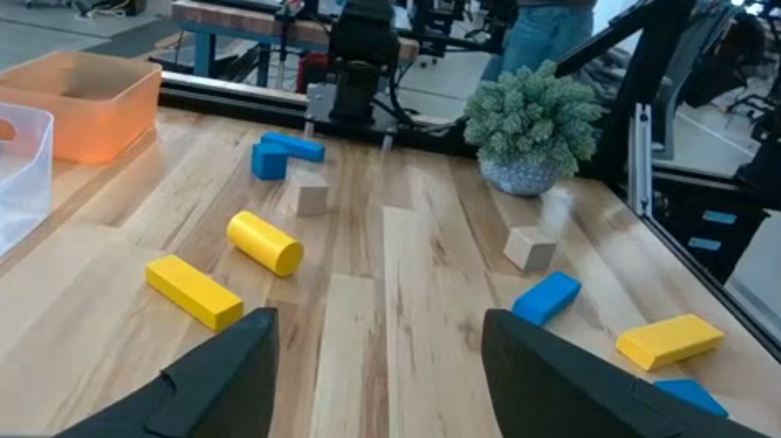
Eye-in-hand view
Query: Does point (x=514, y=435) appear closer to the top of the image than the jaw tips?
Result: No
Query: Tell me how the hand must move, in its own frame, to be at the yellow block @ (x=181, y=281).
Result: 4.7 inches left, 3.7 inches down, 9.4 inches forward
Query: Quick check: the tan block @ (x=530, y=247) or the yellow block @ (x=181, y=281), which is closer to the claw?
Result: The yellow block
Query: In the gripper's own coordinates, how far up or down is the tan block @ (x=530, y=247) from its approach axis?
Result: 4.4 inches down
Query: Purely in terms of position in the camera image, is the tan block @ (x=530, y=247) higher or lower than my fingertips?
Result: Higher
